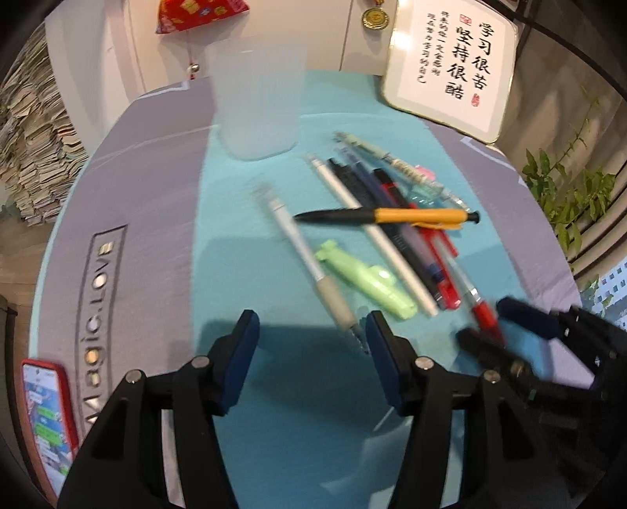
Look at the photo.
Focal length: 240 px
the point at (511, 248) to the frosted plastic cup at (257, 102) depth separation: 31 millimetres
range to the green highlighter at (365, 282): 130 millimetres
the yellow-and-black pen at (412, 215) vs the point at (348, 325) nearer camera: the point at (348, 325)
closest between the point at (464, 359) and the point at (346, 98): the point at (464, 359)
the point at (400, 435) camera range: 97 millimetres
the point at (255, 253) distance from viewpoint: 143 millimetres
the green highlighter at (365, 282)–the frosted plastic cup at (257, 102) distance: 140 millimetres
